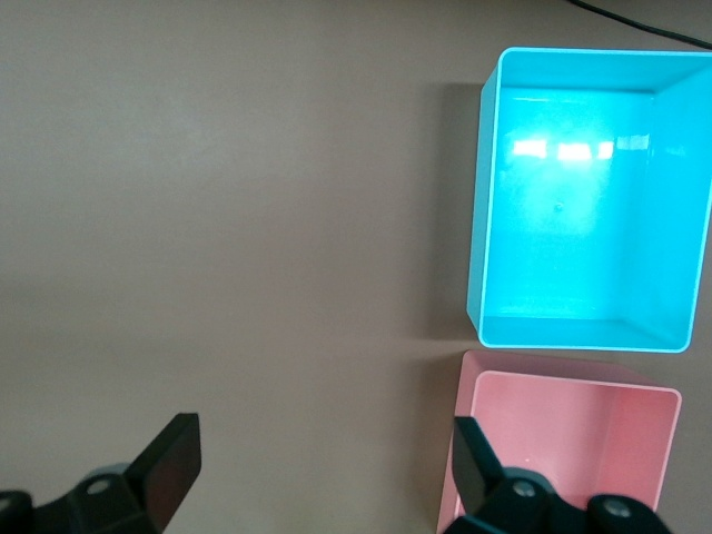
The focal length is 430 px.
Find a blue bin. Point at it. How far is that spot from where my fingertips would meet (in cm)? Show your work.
Where the fingertips would meet: at (330, 425), depth ≈ 16.4 cm
Blue bin: at (580, 211), depth ≈ 55.7 cm
Forward = object depth - fingertip depth = 55.7 - 16.4 = 39.3 cm
Right of the fingertips ≈ 29.9 cm
Down from the fingertips ≈ -13.4 cm
Distance = sqrt(forward^2 + right^2 + down^2) = sqrt(39.3^2 + 29.9^2 + (-13.4)^2) = 51.2 cm
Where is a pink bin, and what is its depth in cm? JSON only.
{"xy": [556, 444], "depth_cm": 59.9}
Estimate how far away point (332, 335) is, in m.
0.584
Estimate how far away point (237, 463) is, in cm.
61.1
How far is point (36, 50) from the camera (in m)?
0.533
